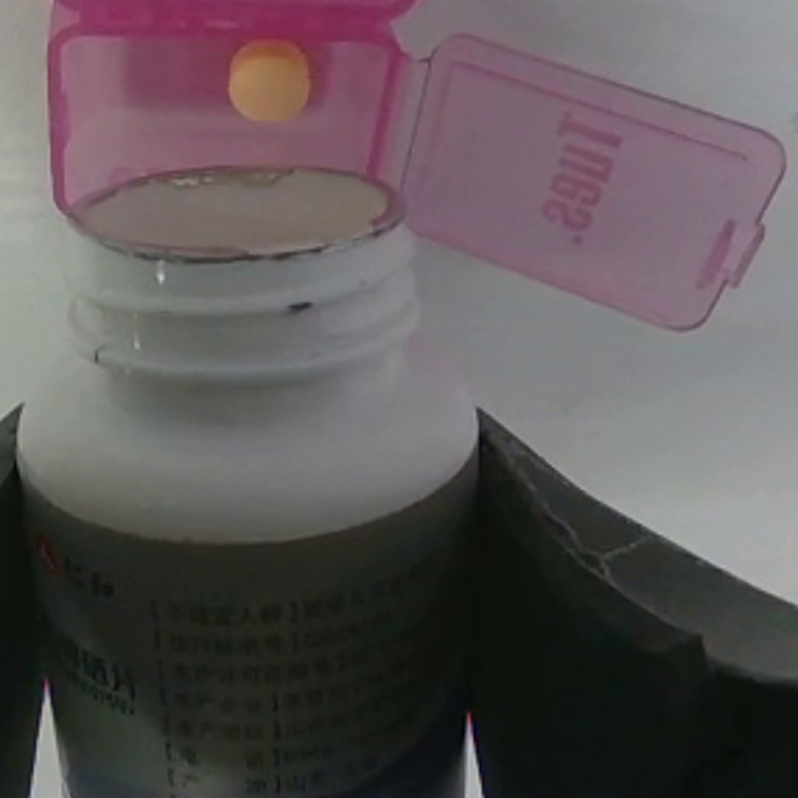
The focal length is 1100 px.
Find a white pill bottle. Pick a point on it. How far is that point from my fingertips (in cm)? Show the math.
Where the fingertips would meet: pixel (258, 427), depth ≈ 14.9 cm
White pill bottle: pixel (250, 452), depth ≈ 9.9 cm
Ahead = object depth - fingertip depth = 9.9 - 14.9 = -5.0 cm
Right of the fingertips ≈ 0.0 cm
Down from the fingertips ≈ -0.3 cm
Total distance = √(ahead² + right² + down²) = √((-5.0)² + 0.0² + (-0.3)²) = 5.0 cm
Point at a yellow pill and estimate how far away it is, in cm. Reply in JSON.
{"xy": [267, 74], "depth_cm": 11.6}
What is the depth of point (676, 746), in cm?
6.7
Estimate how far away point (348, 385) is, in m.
0.102
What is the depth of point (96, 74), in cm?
11.4
